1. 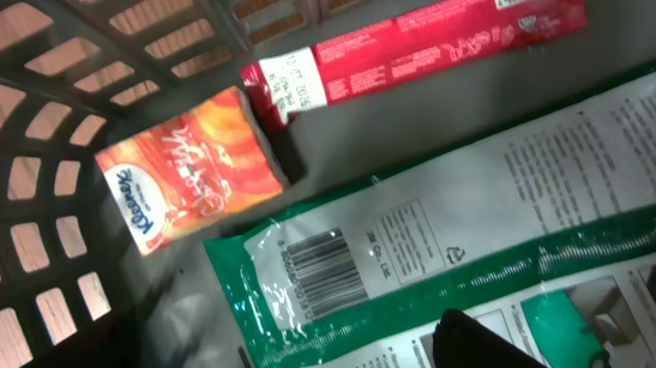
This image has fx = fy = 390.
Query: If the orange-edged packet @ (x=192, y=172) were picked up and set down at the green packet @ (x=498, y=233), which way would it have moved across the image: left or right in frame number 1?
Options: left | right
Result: right
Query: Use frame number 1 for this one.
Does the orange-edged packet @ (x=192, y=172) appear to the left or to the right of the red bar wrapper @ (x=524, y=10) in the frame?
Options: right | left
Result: left
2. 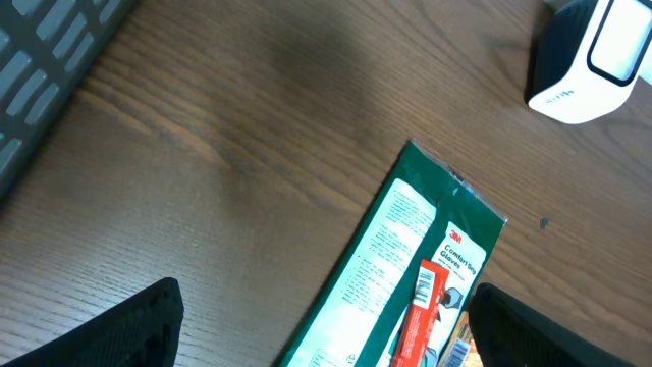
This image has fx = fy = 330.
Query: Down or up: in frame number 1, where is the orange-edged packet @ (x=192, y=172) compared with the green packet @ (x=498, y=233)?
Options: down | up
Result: up
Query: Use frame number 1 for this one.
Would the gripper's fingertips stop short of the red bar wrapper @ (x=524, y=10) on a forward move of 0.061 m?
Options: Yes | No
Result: Yes
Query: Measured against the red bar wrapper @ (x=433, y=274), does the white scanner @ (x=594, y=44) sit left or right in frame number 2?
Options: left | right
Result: right
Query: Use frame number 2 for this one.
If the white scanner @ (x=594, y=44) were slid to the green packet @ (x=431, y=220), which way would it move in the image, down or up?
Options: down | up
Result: down
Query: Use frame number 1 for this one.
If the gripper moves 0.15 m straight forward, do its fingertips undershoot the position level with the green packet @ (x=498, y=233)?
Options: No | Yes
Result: No
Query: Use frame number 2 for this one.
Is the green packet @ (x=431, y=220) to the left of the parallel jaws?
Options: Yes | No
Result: No
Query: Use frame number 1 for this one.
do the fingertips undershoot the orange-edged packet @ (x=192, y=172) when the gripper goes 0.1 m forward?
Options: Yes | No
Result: No
